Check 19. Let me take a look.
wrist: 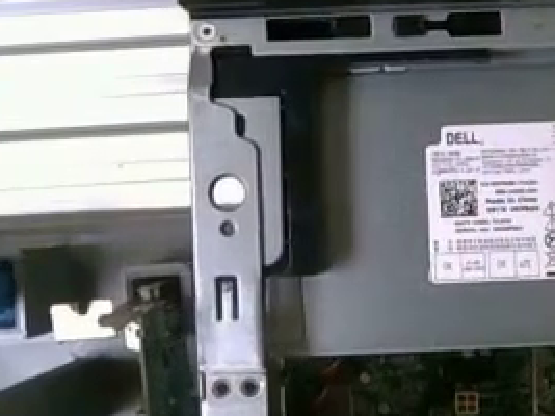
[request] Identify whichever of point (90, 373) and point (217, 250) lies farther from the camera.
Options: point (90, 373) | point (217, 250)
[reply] point (90, 373)
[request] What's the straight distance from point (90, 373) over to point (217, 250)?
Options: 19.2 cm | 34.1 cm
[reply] 19.2 cm
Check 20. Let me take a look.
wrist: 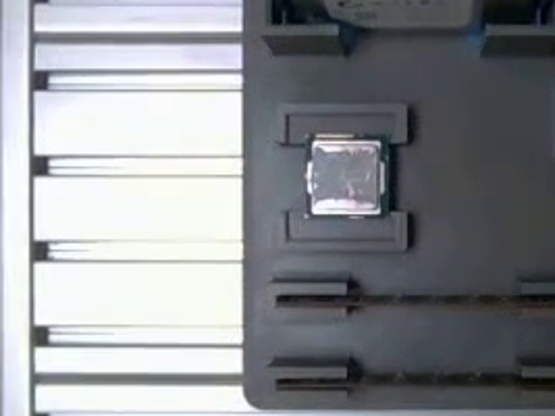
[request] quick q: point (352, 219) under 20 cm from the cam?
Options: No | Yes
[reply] No
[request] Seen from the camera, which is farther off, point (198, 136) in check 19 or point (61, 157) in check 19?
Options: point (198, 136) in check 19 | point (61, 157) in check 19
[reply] point (61, 157) in check 19
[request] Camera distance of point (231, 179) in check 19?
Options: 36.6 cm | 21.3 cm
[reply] 21.3 cm
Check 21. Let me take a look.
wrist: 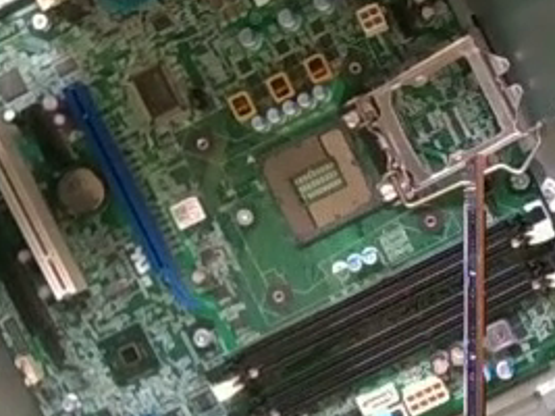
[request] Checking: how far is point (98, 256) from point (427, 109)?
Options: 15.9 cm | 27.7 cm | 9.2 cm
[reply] 15.9 cm
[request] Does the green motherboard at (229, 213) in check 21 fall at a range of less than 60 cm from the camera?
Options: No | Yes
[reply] Yes
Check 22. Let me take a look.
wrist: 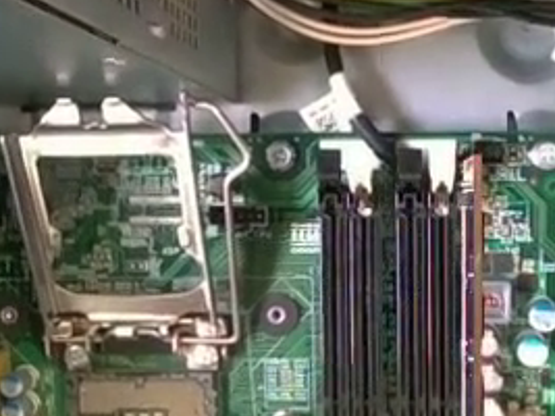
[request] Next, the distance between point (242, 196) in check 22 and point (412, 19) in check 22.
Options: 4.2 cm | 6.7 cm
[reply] 6.7 cm
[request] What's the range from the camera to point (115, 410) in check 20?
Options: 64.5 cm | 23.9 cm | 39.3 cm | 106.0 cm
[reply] 39.3 cm
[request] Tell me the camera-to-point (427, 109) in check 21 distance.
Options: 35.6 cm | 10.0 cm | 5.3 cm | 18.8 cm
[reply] 35.6 cm
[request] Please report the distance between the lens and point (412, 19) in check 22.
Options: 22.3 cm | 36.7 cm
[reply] 22.3 cm
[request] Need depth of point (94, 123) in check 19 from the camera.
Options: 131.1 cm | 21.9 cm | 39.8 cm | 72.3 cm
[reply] 39.8 cm
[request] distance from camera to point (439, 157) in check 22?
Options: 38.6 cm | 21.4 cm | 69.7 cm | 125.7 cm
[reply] 21.4 cm
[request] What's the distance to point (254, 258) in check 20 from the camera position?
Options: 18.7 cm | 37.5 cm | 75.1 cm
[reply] 37.5 cm
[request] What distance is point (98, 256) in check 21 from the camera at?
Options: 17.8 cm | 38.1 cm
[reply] 38.1 cm
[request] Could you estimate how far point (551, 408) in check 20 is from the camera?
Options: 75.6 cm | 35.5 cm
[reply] 35.5 cm
